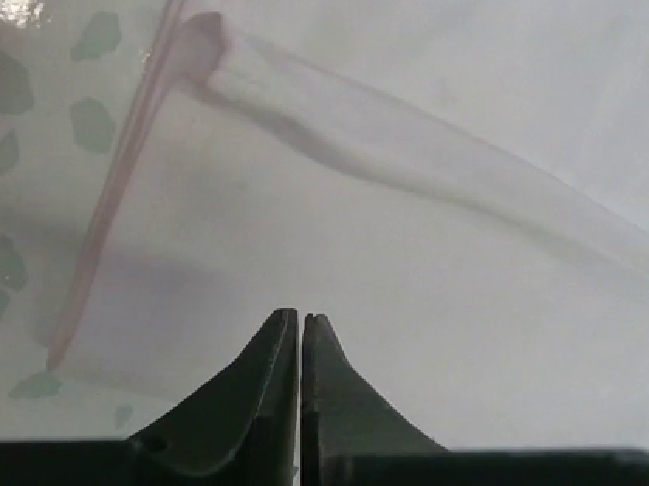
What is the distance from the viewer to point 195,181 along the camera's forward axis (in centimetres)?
18.8

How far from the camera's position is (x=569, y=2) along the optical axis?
225 millimetres

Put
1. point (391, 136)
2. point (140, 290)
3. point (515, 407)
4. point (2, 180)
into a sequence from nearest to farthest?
1. point (2, 180)
2. point (140, 290)
3. point (391, 136)
4. point (515, 407)

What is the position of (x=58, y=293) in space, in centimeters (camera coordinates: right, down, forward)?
(-7.9, 1.5, 18.0)

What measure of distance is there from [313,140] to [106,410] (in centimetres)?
10.9

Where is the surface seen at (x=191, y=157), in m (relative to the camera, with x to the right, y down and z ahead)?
(-0.041, -0.026, 0.186)

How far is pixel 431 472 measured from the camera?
33 millimetres

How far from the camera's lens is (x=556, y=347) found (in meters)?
0.258

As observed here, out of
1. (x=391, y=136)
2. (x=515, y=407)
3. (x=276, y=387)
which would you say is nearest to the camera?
(x=276, y=387)

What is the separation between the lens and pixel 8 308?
17.5 cm

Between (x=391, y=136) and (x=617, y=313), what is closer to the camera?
(x=391, y=136)

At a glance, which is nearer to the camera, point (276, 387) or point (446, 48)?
point (276, 387)

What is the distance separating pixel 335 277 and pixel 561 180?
0.103m

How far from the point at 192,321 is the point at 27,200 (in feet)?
0.202

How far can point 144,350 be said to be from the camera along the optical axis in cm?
19.3

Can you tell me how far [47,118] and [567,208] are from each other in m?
0.194

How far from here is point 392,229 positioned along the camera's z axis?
8.54 inches

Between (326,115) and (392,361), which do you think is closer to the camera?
(326,115)

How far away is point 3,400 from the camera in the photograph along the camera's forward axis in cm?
18.0

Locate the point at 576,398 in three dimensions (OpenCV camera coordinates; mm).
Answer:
(113, 70, 269)

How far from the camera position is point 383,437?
76mm

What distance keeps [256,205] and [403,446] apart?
13.2cm
